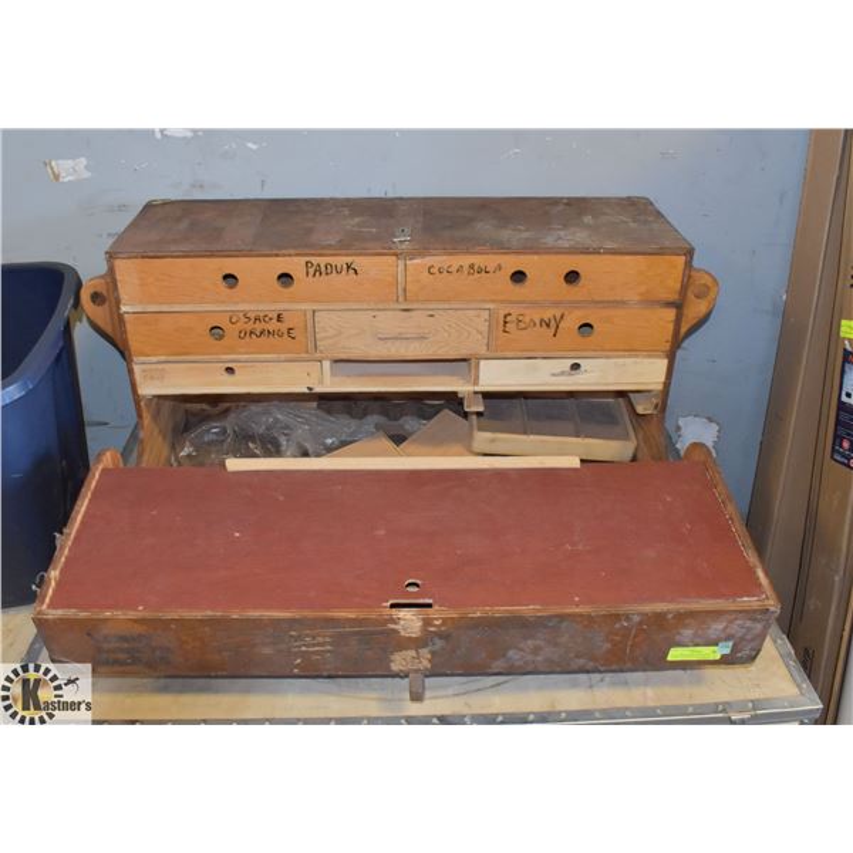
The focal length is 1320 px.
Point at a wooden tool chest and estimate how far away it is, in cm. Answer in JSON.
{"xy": [400, 522], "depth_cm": 151.7}
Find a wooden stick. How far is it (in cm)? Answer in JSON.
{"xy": [401, 462], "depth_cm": 162.3}
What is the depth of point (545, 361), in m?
1.64
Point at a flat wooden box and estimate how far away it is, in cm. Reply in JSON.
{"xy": [404, 575], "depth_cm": 144.2}
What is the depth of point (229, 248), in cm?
156.7
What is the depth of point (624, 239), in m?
1.60
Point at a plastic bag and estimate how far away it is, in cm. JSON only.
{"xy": [282, 431], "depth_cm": 180.5}
